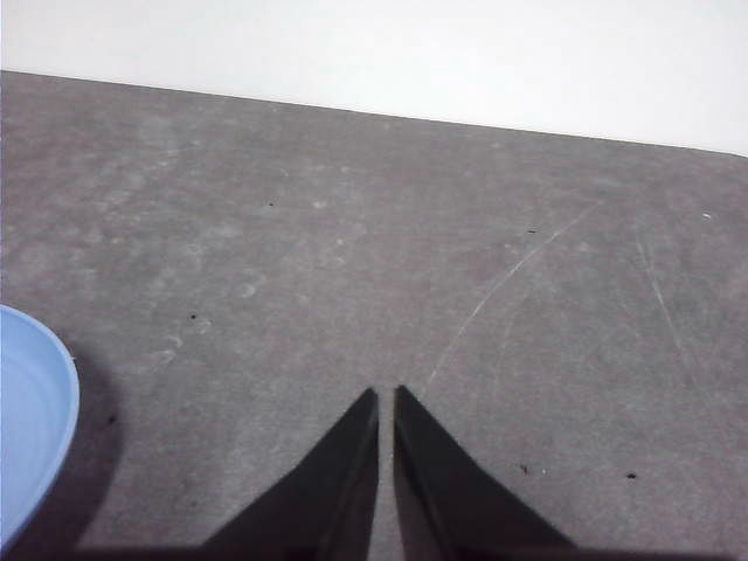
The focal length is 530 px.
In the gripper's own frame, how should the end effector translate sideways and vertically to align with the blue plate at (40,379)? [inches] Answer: 6.5 in left; 2.5 in down.
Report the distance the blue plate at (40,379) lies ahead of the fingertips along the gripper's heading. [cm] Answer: 11.4 cm.
